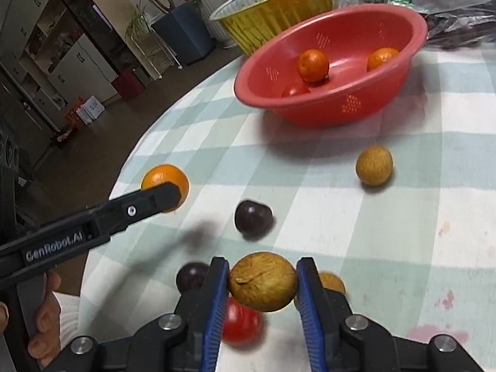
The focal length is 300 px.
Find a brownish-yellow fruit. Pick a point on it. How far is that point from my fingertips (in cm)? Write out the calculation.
Where the fingertips would meet: pixel (264, 273), depth ≈ 12.9 cm
Brownish-yellow fruit: pixel (263, 281), depth ≈ 10.8 cm
Ahead = object depth - fingertip depth = 10.8 - 12.9 = -2.1 cm
Right of the fingertips ≈ 0.0 cm
Down from the fingertips ≈ -0.3 cm
Straight-line distance = sqrt(ahead^2 + right^2 + down^2) = sqrt((-2.1)^2 + 0.0^2 + (-0.3)^2) = 2.1 cm
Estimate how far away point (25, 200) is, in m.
3.077
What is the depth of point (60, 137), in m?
3.666
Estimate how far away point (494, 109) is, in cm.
18.2
